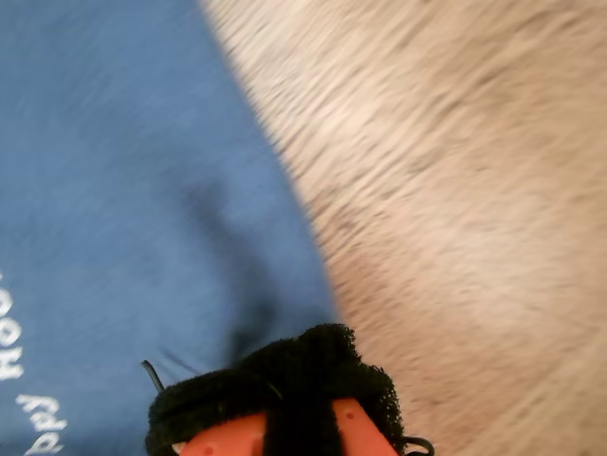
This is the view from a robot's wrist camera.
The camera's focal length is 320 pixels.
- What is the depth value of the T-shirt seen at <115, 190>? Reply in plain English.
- The range from the camera to the T-shirt seen at <115, 190> is 13.2 centimeters.
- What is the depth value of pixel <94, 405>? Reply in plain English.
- The range from the camera to pixel <94, 405> is 14.1 centimeters.
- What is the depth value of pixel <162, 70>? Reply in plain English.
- The range from the camera to pixel <162, 70> is 12.6 centimeters.
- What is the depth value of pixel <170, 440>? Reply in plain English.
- The range from the camera to pixel <170, 440> is 7.5 centimeters.
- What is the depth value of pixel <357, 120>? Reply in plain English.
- The range from the camera to pixel <357, 120> is 11.2 centimeters.
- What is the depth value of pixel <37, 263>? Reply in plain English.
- The range from the camera to pixel <37, 263> is 14.0 centimeters.
